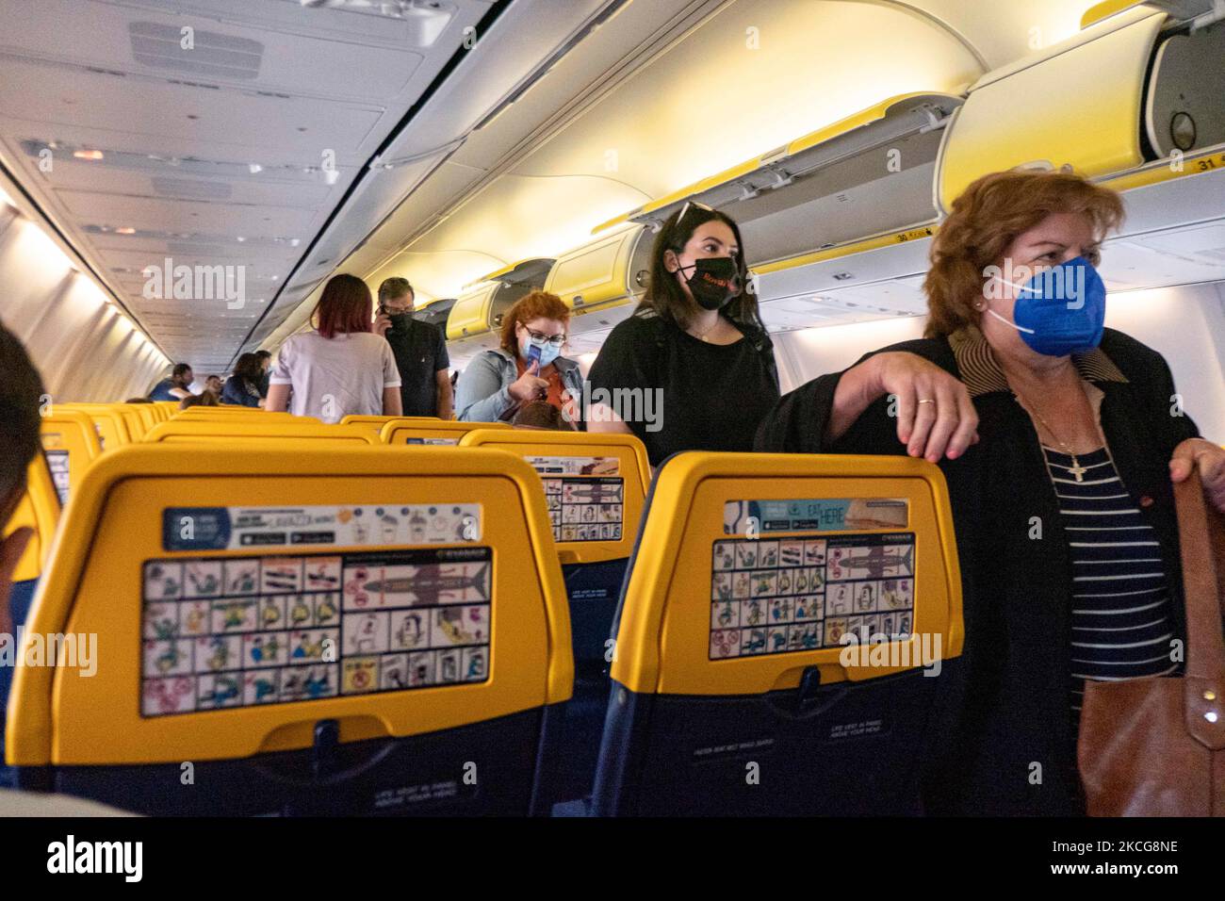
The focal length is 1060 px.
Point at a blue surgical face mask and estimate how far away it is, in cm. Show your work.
Location: (1060, 309)
Edge pixels: (1020, 331), (1103, 285)
Size in the image = √((1103 − 1020)² + (331 − 285)²) = 95 px
True size ≈ 11.7 cm
Depth = focal length × true size ÷ size in the image = 1060 × 11.7 ÷ 95 = 130.5 cm
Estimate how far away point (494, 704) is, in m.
0.971
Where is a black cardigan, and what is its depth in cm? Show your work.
Location: (1013, 564)
Edge pixels: (980, 336), (1005, 814)
Size in the image = √((1005 − 980)² + (814 − 336)²) = 479 px
True size ≈ 54.2 cm
Depth = focal length × true size ÷ size in the image = 1060 × 54.2 ÷ 479 = 119.9 cm
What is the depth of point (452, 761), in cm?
96.6
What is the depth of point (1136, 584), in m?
1.242
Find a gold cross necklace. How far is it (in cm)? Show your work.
Location: (1060, 443)
Edge pixels: (1015, 391), (1083, 481)
Size in the image = √((1083 − 1015)² + (481 − 391)²) = 113 px
True size ≈ 13.4 cm
Depth = focal length × true size ÷ size in the image = 1060 × 13.4 ÷ 113 = 125.7 cm
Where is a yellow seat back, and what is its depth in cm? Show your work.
Location: (301, 623)
Edge pixels: (25, 647), (564, 608)
Size in the image = √((564 − 25)² + (647 − 608)²) = 540 px
True size ≈ 46.0 cm
Depth = focal length × true size ÷ size in the image = 1060 × 46.0 ÷ 540 = 90.3 cm
